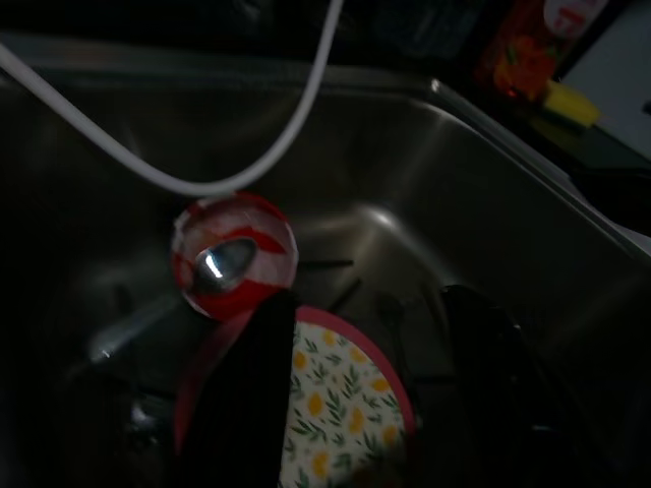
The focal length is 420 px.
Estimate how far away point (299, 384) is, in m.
0.348
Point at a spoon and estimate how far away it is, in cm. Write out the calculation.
Location: (222, 264)
Opposite edges: (194, 266), (249, 266)
Span in the image = 249 - 194 = 55 px
Physical span ~ 4.9 cm
Depth = focal length * physical span / span in the image = 420 * 4.9 / 55 = 37.4 cm
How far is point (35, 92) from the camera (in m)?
0.228
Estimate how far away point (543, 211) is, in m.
0.458
